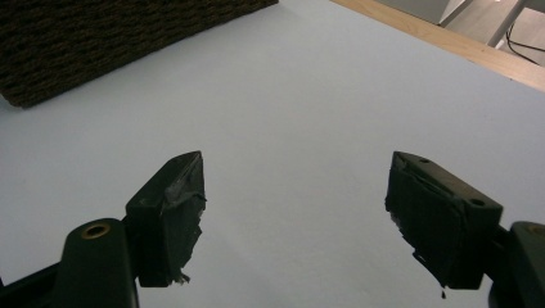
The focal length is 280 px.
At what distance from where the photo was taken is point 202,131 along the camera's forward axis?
276 millimetres

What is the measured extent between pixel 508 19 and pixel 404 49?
4.733 feet

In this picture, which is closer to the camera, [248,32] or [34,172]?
[34,172]

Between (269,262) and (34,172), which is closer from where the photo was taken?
(269,262)

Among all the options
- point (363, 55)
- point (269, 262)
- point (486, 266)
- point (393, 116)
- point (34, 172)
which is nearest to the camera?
point (486, 266)

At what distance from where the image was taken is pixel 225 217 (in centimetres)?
22.4

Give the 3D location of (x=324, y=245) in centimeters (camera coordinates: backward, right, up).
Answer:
(-21.2, 4.0, -7.0)

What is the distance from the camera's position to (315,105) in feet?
0.991

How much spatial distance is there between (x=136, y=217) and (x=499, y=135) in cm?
34.6

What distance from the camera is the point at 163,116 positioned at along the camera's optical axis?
28.7 centimetres

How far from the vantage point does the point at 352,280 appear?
0.198 metres

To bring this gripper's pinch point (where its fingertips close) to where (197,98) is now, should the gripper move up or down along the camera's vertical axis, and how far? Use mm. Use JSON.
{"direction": "up", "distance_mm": 67}

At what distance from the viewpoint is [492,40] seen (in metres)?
1.418

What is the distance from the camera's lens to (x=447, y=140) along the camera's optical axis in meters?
0.279

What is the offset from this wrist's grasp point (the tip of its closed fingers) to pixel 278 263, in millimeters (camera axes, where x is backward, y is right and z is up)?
(-92, -4, -74)

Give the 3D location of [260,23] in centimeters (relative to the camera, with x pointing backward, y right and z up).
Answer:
(-40.0, -1.7, 18.7)

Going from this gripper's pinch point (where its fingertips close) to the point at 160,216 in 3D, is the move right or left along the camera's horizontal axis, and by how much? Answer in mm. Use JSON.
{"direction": "left", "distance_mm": 36}

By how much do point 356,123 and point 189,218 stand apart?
238 millimetres

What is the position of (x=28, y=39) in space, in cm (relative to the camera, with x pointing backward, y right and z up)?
(-25.1, -22.0, 10.4)

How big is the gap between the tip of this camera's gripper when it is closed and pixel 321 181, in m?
0.139

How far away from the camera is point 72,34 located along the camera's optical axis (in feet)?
0.894

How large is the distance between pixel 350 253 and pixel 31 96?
33.6cm

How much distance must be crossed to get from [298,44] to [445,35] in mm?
238

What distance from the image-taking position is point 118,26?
0.299 meters

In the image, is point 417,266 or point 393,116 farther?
point 393,116

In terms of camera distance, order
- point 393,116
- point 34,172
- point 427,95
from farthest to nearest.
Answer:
1. point 427,95
2. point 393,116
3. point 34,172

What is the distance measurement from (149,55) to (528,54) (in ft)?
6.405
